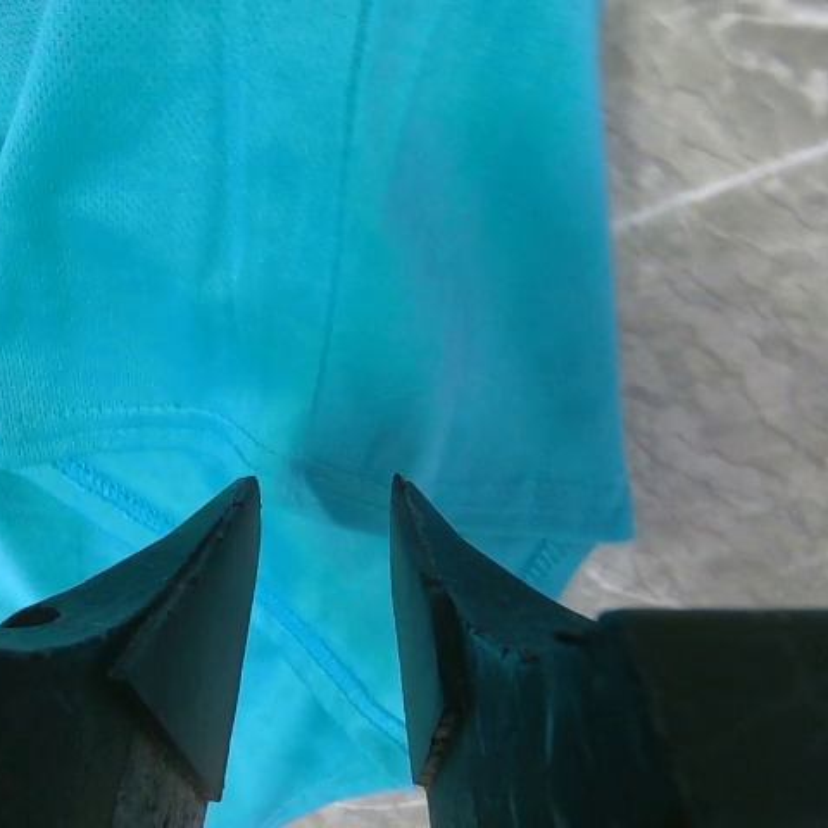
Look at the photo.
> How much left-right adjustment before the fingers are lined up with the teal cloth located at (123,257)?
left: 4.6 centimeters
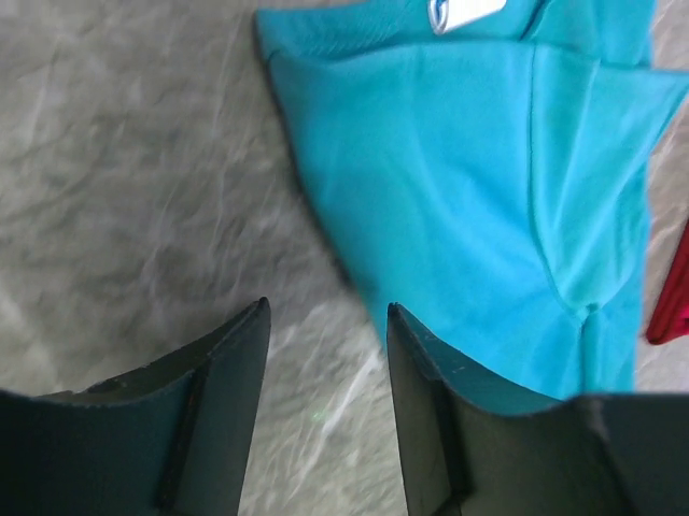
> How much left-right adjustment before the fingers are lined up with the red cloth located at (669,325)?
right: 33.3 centimeters
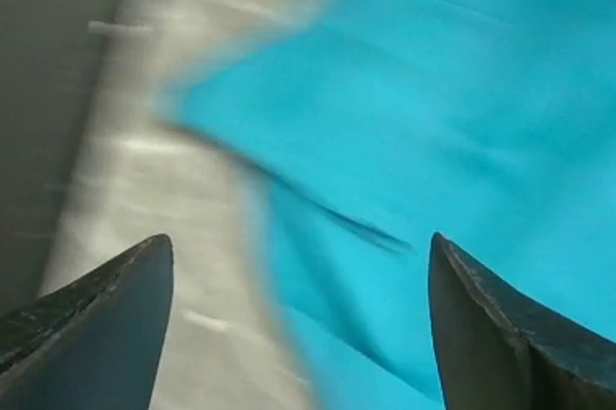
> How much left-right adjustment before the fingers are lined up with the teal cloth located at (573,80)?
right: 15.1 centimeters
